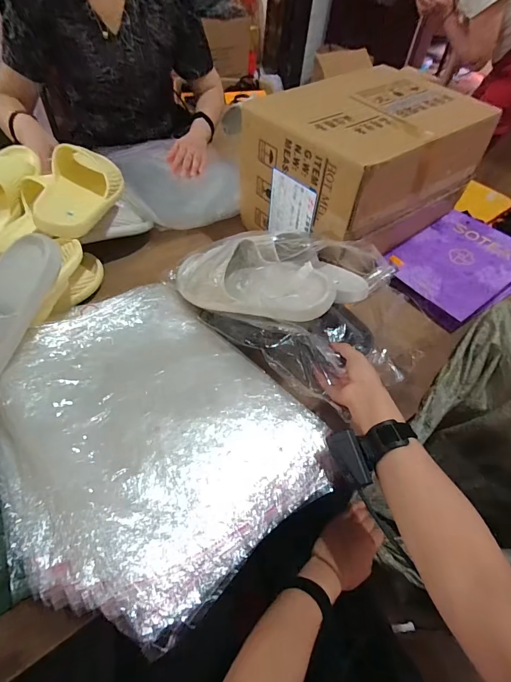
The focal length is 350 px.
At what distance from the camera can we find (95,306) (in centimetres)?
58.9

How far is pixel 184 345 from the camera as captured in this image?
552 millimetres

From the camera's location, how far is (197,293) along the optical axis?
57.5cm

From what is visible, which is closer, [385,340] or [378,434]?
[378,434]

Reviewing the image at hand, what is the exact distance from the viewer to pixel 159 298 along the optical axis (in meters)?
0.599

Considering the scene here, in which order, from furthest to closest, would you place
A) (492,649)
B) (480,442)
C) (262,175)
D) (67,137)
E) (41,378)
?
(67,137), (262,175), (480,442), (41,378), (492,649)

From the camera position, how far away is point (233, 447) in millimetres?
440

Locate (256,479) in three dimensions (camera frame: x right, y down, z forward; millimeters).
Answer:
(1, 172, 418)

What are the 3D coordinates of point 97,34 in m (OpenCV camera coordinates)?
(-0.361, -0.687, 0.867)

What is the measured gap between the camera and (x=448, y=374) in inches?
23.08

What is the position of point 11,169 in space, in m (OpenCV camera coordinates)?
(-0.425, -0.291, 0.636)

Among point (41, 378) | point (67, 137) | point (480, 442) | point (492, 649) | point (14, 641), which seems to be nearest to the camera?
point (492, 649)

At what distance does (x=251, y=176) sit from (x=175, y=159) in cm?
31.2

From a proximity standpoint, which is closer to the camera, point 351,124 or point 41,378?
point 41,378

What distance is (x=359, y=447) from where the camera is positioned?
1.382 feet

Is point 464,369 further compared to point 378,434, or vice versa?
point 464,369

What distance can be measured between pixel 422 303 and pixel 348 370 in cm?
28.3

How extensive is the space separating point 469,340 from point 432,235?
0.271 metres

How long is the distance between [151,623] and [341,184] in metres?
0.605

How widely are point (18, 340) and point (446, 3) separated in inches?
67.66

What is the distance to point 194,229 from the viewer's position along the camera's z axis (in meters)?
0.781

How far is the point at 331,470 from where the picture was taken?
0.445 metres

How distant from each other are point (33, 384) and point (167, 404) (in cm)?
17.0
